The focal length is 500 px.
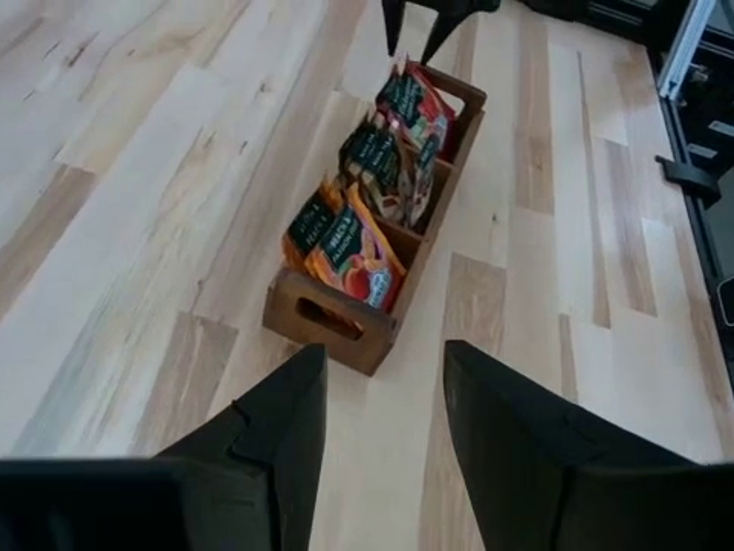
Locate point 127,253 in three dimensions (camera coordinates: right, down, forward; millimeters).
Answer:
(-158, -15, 319)

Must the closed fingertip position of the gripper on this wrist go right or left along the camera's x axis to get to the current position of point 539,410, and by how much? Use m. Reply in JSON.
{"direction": "right", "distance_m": 0.020}

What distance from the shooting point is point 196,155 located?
0.38 metres

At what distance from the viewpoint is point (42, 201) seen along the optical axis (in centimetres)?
32.3

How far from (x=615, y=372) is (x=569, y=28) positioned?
0.48 m

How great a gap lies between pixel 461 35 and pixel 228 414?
23.27 inches

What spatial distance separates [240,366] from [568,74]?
50.8 centimetres

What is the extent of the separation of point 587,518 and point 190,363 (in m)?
0.27

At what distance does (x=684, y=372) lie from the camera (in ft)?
1.26

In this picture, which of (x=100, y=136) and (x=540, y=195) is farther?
(x=540, y=195)

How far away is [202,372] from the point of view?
29.0 centimetres

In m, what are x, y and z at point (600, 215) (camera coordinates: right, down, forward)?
(0.211, -0.055, 0.459)

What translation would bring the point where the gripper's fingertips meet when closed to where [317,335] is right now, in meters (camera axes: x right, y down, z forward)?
(-0.036, 0.017, 0.192)

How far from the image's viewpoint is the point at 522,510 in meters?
0.07

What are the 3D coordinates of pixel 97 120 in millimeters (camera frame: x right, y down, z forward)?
(-209, -120, 373)

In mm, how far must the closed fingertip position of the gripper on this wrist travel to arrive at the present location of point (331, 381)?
205

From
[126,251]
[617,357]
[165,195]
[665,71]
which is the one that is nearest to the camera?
[126,251]

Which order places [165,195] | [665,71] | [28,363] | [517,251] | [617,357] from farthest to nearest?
[665,71]
[517,251]
[617,357]
[165,195]
[28,363]

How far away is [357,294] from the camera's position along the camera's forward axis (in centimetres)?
28.9

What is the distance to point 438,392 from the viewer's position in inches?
12.69

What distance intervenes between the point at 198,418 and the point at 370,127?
216 mm

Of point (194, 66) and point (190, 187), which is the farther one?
point (194, 66)

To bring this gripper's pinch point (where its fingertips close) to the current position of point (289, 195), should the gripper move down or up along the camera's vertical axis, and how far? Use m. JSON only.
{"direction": "up", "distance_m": 0.082}

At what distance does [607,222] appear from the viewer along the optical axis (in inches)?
17.94

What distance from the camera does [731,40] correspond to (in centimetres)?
68.7

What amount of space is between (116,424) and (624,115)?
0.58 metres

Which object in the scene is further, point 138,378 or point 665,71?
point 665,71
